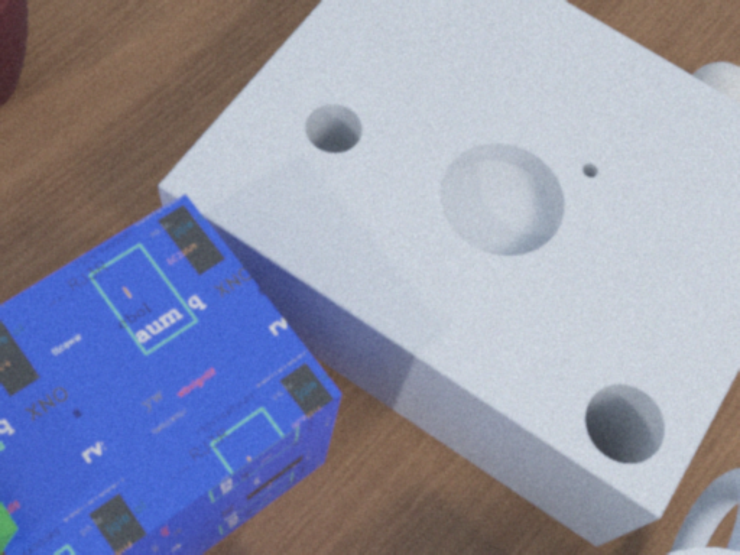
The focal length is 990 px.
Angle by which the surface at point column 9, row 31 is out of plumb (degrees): 5
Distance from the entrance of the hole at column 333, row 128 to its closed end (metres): 0.03
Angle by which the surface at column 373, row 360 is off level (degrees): 90
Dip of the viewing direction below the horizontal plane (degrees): 67
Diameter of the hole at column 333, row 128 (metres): 0.02
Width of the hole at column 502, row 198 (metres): 0.04
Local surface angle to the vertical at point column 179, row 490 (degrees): 90
